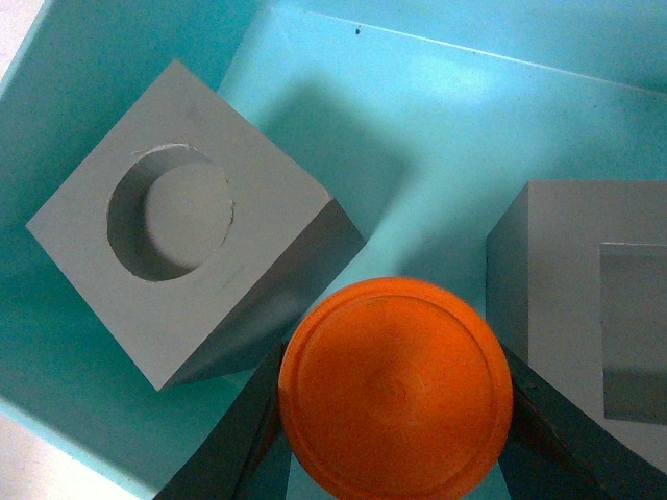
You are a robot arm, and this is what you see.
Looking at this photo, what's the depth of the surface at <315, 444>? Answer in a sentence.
The surface at <315, 444> sits about 8.1 centimeters away.
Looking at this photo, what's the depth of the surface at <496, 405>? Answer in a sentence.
The surface at <496, 405> sits about 7.9 centimeters away.
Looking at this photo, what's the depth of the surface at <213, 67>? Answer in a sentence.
The surface at <213, 67> sits about 24.4 centimeters away.
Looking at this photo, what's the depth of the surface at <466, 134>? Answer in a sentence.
The surface at <466, 134> sits about 21.9 centimeters away.
